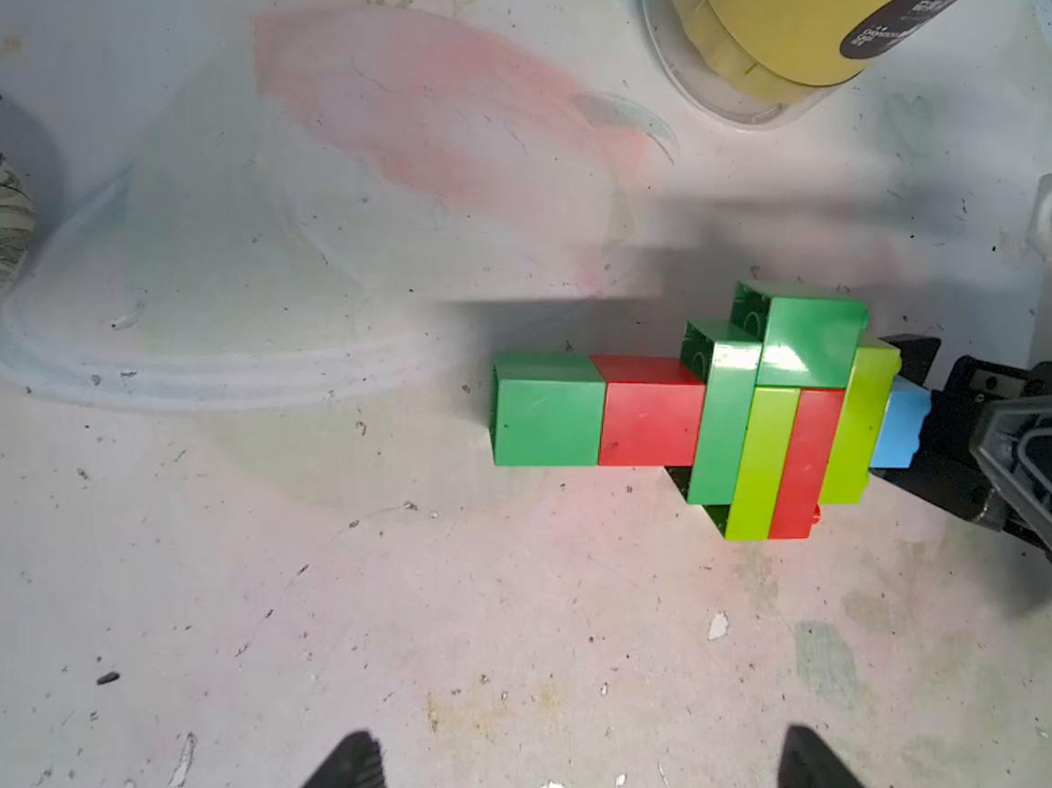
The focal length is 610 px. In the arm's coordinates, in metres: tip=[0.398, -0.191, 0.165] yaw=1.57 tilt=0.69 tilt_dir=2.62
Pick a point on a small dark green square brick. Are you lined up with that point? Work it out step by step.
Small dark green square brick: at (546, 413)
Where the gripper would land if it went straight down: (427, 576)
Error right in the image ≈ 0.029 m
Error up in the image ≈ 0.056 m
Image right, in the arm's axes = (cos(yaw), sin(yaw)) = (cos(1.57), sin(1.57)) = (0.001, 1.000)
Image up, in the arm's axes = (-sin(yaw), cos(yaw)) = (-1.000, 0.001)
Move = error right · image right + error up · image up = 0.029 · (0.001, 1.000) + 0.056 · (-1.000, 0.001) = (-0.056, 0.029) m
Target = tip + move = (0.398, -0.191) + (-0.056, 0.029) = (0.342, -0.162) m
Distance to move = √((-0.056)² + 0.029²) = 0.063 m
Lined up (within 0.02 m)? 0.063 ≥ 0.02, so no
